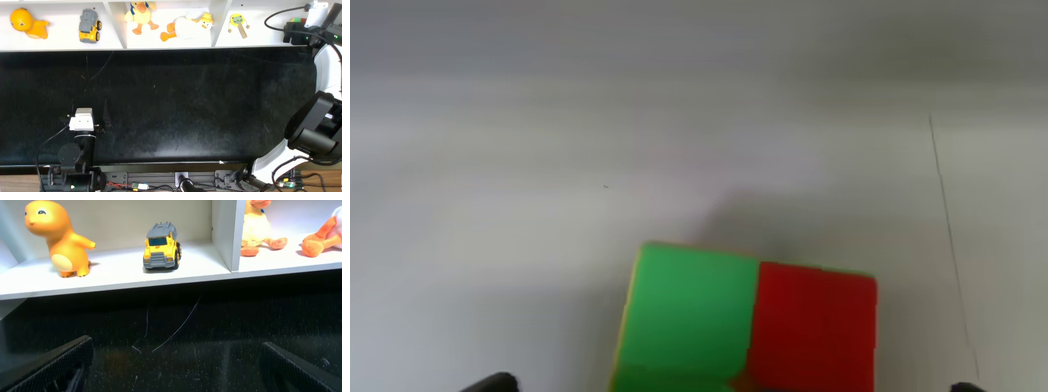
Operator: So how far away from us is the colour cube located at [741, 367] in this picture, in inches?
Robot: around 3.9 inches
